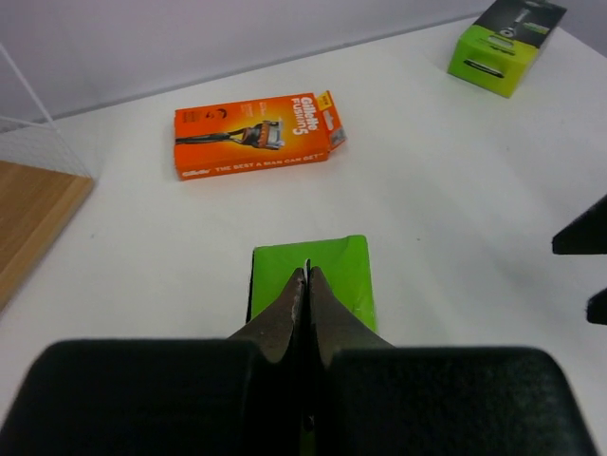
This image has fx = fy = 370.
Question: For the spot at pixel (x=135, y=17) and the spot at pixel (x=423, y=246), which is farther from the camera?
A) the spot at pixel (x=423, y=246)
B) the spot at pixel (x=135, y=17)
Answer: B)

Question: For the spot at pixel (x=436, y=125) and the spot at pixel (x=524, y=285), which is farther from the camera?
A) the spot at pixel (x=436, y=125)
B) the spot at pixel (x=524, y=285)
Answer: A)

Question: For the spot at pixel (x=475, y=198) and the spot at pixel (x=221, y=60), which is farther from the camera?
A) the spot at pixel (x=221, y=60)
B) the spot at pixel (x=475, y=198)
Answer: A)

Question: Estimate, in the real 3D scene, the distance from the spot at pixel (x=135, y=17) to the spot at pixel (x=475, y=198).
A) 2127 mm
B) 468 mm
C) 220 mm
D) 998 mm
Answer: B)

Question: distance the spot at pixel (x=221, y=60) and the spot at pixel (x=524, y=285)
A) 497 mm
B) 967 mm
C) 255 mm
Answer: A)

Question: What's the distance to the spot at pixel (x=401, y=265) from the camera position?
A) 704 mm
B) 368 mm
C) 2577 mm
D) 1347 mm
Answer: B)

